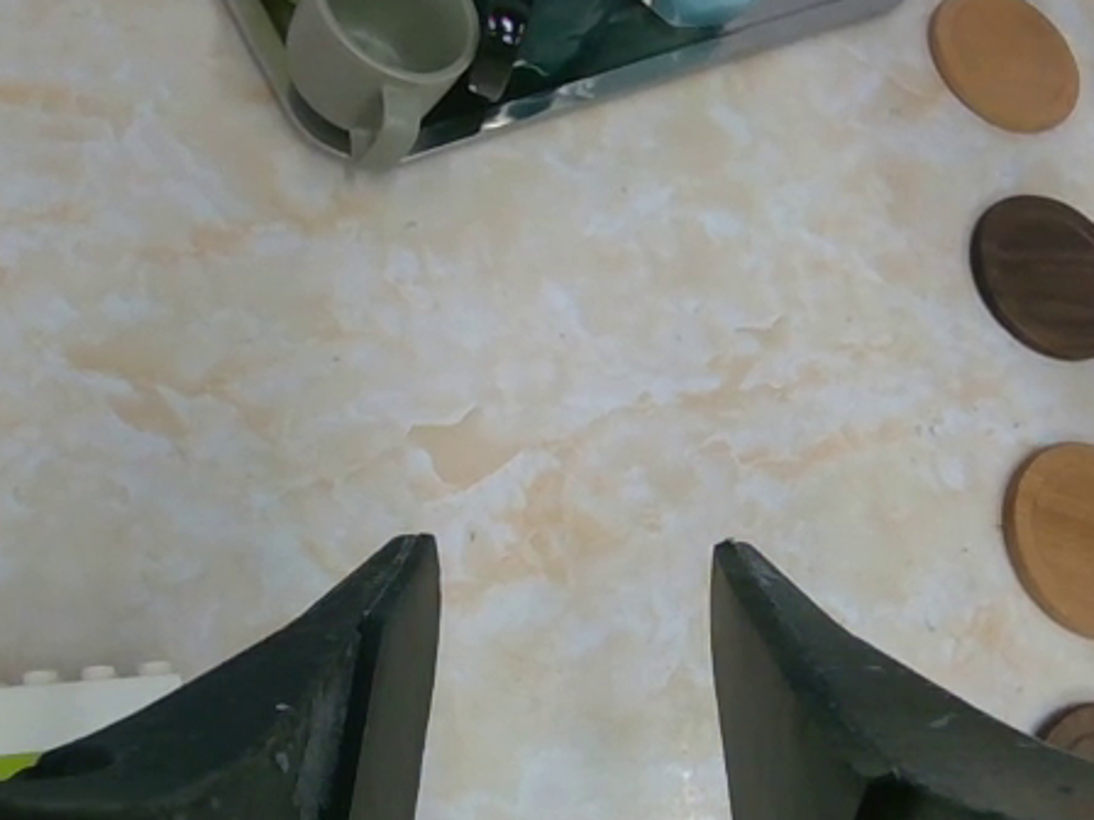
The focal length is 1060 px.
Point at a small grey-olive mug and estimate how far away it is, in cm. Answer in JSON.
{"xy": [387, 15], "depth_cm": 41.7}
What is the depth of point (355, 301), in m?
0.410
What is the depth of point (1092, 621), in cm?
44.9
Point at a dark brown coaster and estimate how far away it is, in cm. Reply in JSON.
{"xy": [1048, 272], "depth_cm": 51.4}
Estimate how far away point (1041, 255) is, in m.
0.516
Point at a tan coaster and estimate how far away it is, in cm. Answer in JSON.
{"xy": [999, 47], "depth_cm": 56.4}
